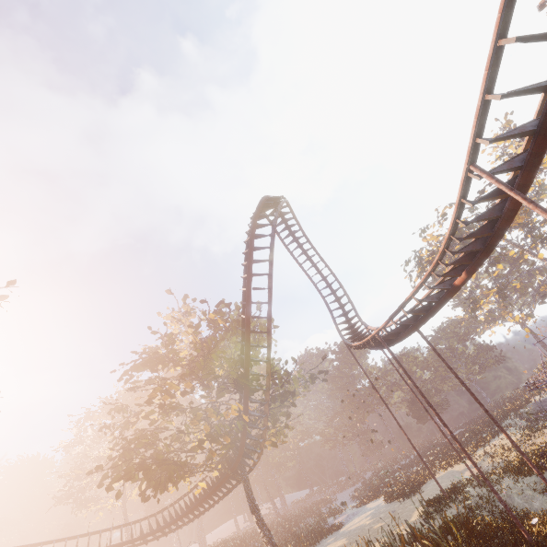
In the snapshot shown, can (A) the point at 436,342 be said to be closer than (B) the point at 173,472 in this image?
No

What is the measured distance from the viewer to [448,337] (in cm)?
6805

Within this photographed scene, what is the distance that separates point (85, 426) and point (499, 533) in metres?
52.8

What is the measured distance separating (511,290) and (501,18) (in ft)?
238

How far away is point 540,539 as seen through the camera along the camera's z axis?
10748 millimetres

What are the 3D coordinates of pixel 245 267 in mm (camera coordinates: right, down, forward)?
(-1939, -374, 20100)

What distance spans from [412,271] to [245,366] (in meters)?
35.6

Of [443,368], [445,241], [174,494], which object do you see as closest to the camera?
[445,241]

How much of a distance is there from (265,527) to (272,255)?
1771 centimetres

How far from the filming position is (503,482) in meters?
16.7

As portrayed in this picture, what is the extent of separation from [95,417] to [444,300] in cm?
5150

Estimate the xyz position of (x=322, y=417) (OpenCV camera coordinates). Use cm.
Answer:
(1301, 3843, 7780)

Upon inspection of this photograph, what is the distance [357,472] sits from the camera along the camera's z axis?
256 ft

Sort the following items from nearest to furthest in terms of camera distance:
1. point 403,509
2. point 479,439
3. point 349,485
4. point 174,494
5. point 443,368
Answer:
point 403,509 < point 479,439 < point 174,494 < point 349,485 < point 443,368

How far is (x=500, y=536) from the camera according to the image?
1151 cm

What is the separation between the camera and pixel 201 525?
181ft

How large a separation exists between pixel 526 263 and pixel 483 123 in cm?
6939

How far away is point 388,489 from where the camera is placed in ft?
109

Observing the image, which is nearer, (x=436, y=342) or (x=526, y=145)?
(x=526, y=145)

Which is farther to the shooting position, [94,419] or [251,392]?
[94,419]

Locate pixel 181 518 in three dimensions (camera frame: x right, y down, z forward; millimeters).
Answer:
(-8159, 21824, 25698)

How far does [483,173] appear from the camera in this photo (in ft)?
25.2

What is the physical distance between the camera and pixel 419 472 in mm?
31221
